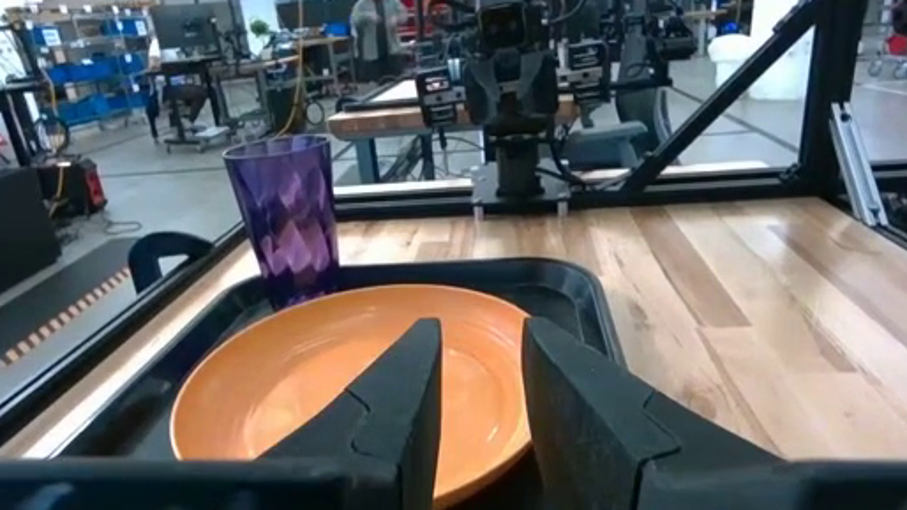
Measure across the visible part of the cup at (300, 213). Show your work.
Physical span: about 7.6 cm
Edges: (247, 230), (332, 204)
Apparent span = sqrt((332 - 247)^2 + (230 - 204)^2) = 89 px
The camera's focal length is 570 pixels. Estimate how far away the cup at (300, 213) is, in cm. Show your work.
Distance from the camera = focal length * physical span / apparent span = 570 * 7.6 / 89 = 48.7 cm
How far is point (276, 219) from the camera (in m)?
0.486
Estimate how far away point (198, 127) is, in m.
5.635
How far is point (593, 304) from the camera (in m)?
0.469
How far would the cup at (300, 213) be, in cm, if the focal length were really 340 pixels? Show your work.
Distance from the camera = focal length * physical span / apparent span = 340 * 7.6 / 89 = 29.0 cm
